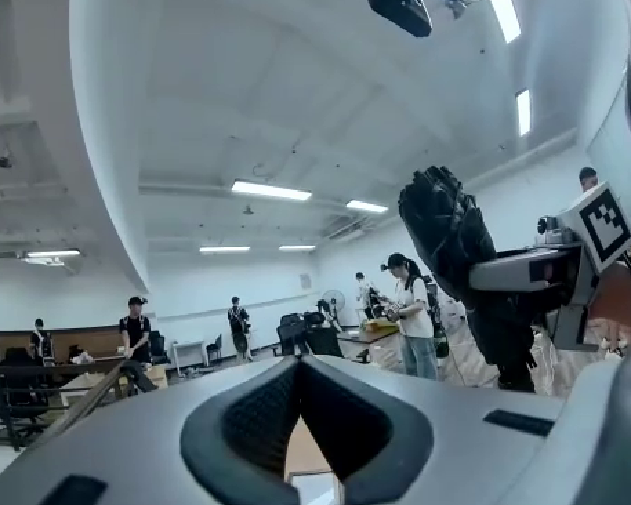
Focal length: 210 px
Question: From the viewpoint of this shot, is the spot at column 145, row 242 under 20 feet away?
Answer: yep

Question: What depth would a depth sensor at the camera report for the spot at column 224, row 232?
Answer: 17.4 feet from the camera.

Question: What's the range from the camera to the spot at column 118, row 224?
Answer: Somewhere near 4.6 feet.

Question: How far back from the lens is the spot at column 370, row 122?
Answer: Estimated at 10.4 feet.

